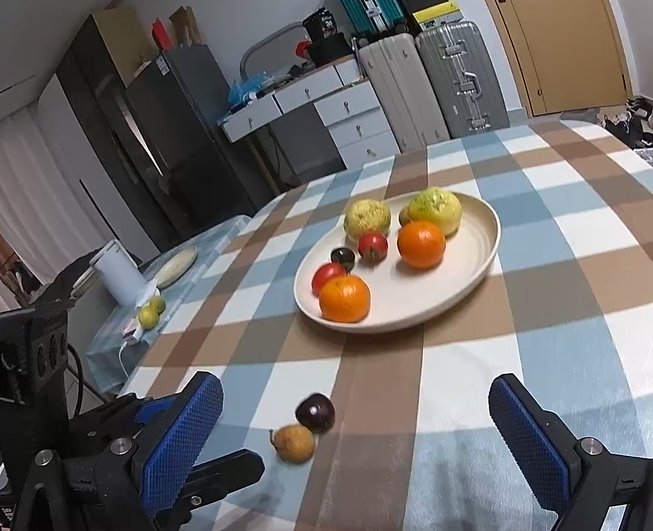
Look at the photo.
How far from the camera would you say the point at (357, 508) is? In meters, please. That's 0.15 m.
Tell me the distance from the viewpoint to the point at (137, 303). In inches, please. Approximately 36 in.
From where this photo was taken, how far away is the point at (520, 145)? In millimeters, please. It's about 426 mm away.
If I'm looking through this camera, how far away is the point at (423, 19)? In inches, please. It's about 66 in away.
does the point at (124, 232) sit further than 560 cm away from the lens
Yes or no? no
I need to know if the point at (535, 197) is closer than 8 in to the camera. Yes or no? no
